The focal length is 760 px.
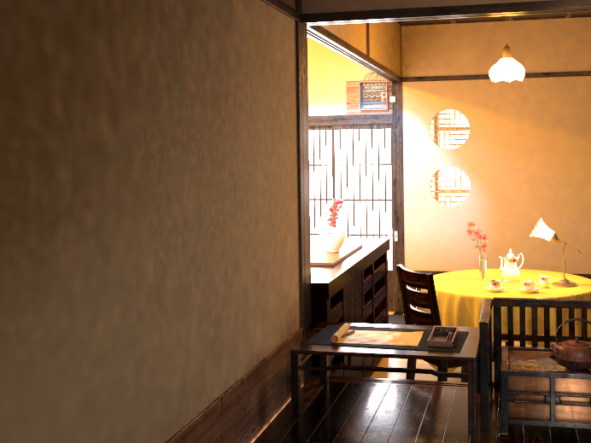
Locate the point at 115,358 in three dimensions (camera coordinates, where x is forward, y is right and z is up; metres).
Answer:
(2.32, -0.53, -0.40)

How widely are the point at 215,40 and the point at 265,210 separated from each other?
93 centimetres

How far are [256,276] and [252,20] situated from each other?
3.83 feet

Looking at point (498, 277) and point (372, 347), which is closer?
point (372, 347)

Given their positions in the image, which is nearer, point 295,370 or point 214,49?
point 214,49

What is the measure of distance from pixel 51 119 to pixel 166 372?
104 cm

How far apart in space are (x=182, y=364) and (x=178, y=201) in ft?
1.90

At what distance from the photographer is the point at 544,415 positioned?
132 inches

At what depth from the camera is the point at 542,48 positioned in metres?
7.43

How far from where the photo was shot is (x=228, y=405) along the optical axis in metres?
3.17

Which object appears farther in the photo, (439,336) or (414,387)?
(414,387)

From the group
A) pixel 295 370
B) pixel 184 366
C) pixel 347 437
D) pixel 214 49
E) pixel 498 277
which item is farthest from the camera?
pixel 498 277

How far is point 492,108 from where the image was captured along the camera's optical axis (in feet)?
25.0

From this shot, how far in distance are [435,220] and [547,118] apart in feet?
5.12

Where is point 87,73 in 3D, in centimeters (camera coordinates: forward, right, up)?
(213, -58, 41)

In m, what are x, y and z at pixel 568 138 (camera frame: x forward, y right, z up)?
(7.45, 2.76, 0.83)

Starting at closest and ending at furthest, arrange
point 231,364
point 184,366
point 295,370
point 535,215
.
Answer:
point 184,366, point 231,364, point 295,370, point 535,215

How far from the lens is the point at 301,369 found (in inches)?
146

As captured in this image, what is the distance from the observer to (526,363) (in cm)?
360

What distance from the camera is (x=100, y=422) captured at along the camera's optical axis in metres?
2.25

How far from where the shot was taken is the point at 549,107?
7.47 metres

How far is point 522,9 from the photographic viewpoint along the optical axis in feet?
12.5

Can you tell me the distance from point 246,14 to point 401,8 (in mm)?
1047
